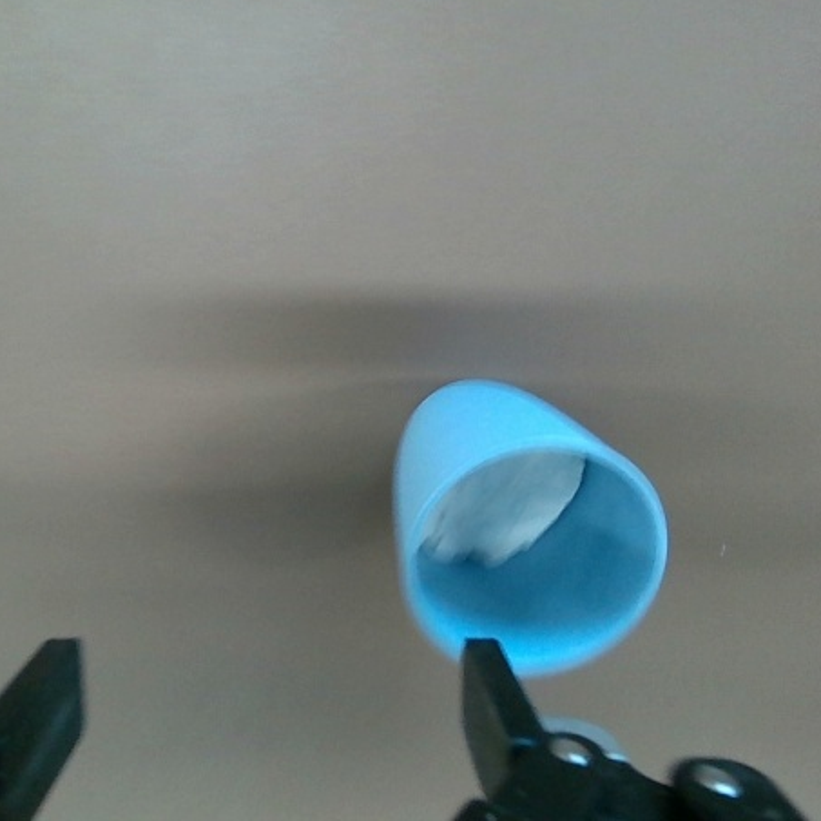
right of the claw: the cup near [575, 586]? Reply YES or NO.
YES

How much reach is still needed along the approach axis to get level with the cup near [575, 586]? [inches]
3.4 inches

